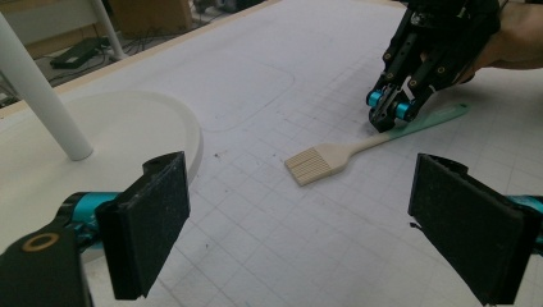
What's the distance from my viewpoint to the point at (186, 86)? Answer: ~34 centimeters.
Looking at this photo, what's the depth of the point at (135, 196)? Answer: ~7 centimeters.
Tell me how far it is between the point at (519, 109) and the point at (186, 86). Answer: ~37 centimeters.
